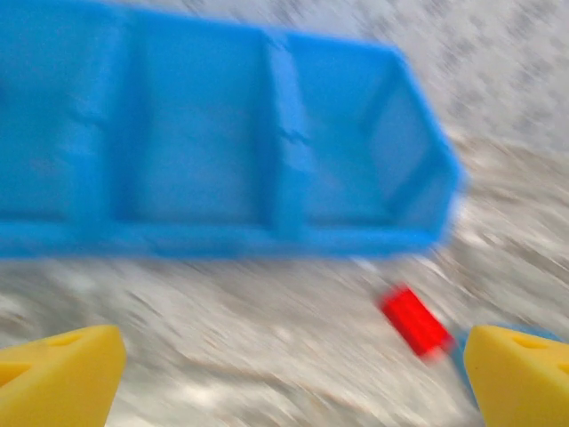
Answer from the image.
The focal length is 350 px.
1. Tell me if point <482, 321> is nearer to the camera than 60 centimeters.
Yes
2. Point <499, 149>: less than 100 centimeters from camera?
Yes
3. Distance of point <84, 121> from the lens? Tell me briefly.
From the viewpoint of this photo, point <84, 121> is 24.6 centimeters away.
4. depth of point <271, 261>
Tell me briefly.
Measured from the camera, point <271, 261> is 34.3 centimeters away.
5. What distance separates point <508, 320> from point <359, 326>? Tell me briefly.
Between point <508, 320> and point <359, 326>, the distance is 17.0 centimeters.
6. Looking at this photo, what's the depth of point <22, 310>? Tell me briefly.
Point <22, 310> has a depth from the camera of 27.1 centimeters.
7. Camera-to-point <359, 326> range? Tell me briefly.
Point <359, 326> lies at roughly 32.4 centimeters from the camera.
